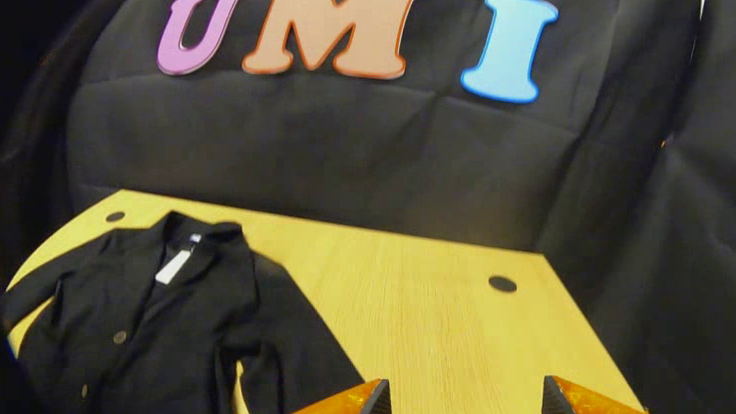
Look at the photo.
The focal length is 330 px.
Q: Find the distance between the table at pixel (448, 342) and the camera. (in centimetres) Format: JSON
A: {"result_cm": 37.4}
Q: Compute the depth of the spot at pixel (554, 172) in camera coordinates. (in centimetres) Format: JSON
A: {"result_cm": 67.5}
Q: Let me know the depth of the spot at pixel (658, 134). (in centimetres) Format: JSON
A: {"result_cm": 59.1}
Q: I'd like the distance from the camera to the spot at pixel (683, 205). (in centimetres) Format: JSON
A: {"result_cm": 52.5}
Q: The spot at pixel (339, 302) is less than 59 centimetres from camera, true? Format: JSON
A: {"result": true}
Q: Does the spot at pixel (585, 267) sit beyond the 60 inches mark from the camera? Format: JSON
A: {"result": false}
